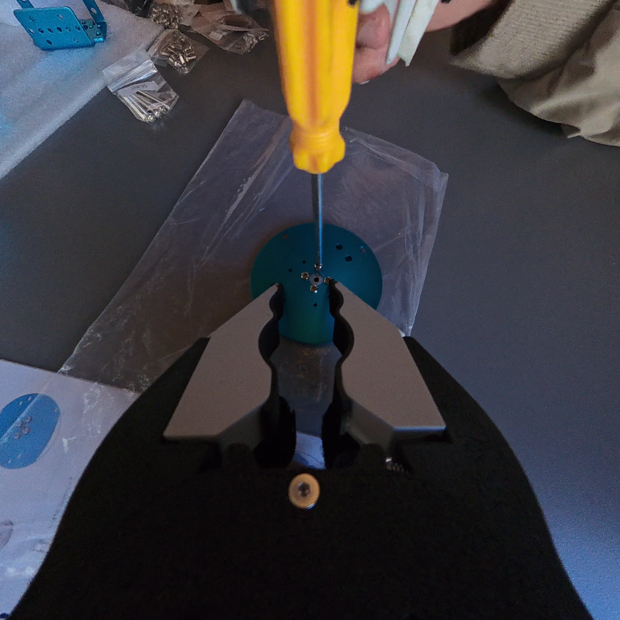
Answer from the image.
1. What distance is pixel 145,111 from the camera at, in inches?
7.9
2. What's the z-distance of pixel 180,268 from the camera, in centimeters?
16.6
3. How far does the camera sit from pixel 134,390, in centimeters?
14.4
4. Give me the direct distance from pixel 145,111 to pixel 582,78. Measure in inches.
12.3
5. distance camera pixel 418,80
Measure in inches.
8.7
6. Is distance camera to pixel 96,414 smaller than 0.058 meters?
nope
